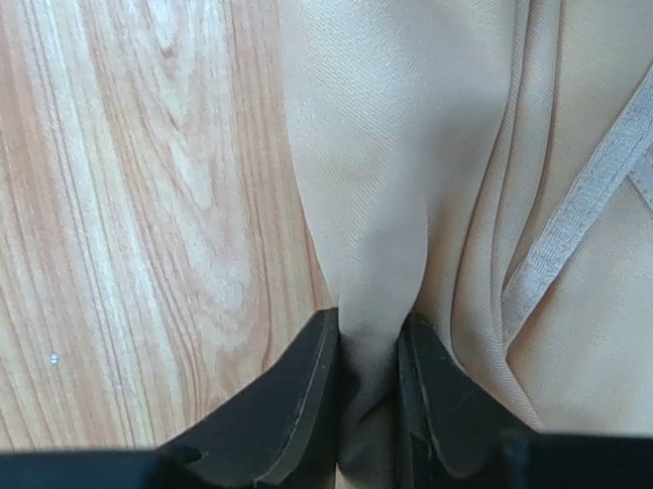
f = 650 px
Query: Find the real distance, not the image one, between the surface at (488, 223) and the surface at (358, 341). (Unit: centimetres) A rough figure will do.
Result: 4
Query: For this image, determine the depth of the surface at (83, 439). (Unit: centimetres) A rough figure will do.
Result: 3
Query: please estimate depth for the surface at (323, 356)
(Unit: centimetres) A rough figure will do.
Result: 11
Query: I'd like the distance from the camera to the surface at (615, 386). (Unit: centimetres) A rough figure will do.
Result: 17
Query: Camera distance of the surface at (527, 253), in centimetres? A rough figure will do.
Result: 15
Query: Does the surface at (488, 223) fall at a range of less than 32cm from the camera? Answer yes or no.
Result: Yes
